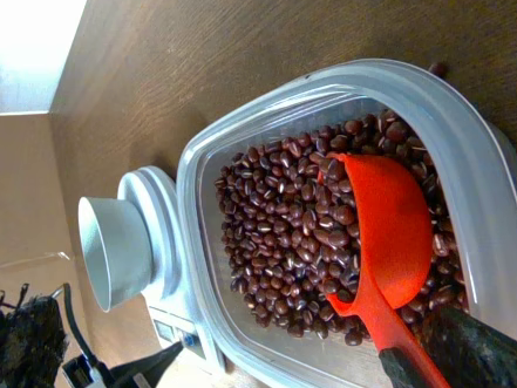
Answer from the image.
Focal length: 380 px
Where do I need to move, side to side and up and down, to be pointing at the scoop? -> Right: 0.045 m, up: 0.014 m
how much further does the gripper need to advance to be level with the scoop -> 0.034 m
